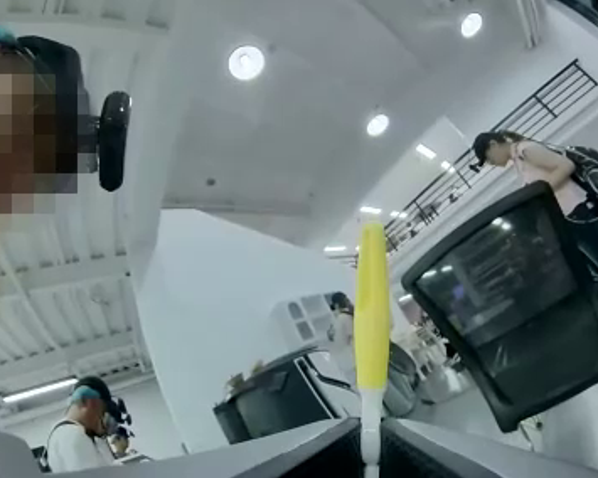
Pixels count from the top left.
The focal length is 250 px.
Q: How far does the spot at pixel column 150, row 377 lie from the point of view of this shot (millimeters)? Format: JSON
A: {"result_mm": 3716}
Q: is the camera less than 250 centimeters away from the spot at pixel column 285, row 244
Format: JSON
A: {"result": false}
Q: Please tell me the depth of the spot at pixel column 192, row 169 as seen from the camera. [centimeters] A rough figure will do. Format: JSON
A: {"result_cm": 517}
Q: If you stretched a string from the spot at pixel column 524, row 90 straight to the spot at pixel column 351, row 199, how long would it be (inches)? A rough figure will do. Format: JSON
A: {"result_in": 186}
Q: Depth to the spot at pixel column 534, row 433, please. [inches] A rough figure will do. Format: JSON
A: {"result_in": 24}
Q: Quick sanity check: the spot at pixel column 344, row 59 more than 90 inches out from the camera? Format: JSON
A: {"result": true}
